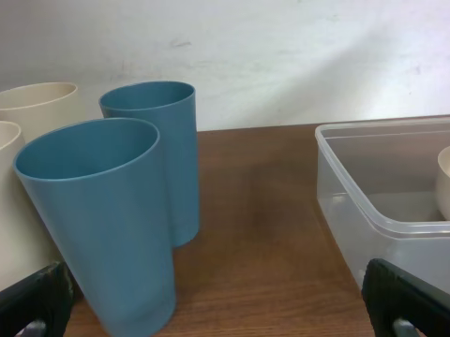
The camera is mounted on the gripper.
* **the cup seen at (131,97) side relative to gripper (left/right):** Left
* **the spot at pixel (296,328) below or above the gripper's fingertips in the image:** Below
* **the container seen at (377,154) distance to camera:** 37.9 cm
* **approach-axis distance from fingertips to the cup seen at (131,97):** 25.9 cm
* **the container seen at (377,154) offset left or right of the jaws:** Right: 19.5 cm
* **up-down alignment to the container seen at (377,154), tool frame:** Down: 7.8 cm
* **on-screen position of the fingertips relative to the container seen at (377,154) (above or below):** Below
